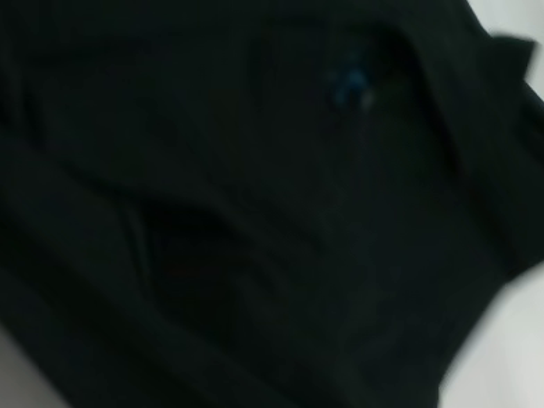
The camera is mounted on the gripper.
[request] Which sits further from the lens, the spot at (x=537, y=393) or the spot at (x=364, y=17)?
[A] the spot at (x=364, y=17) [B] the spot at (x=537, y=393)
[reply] B
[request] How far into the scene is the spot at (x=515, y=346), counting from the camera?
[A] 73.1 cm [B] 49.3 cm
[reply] B
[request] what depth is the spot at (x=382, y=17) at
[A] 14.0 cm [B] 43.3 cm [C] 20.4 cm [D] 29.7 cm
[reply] B
